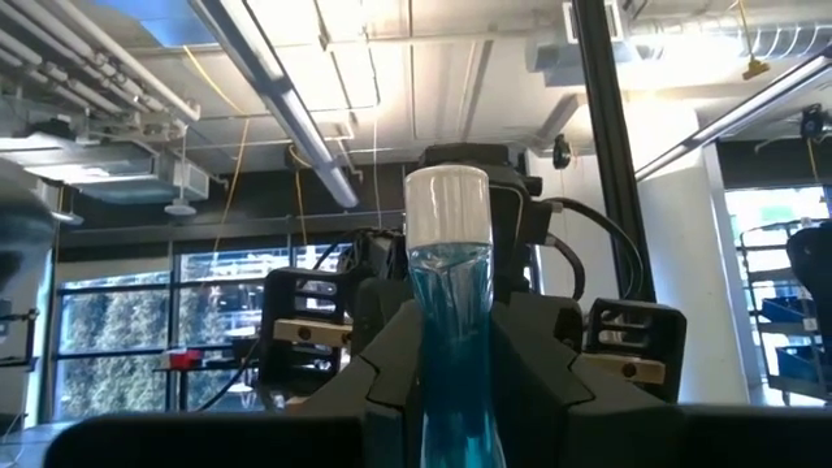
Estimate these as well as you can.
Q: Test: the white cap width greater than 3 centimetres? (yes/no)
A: no
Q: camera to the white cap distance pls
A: 9.5 centimetres
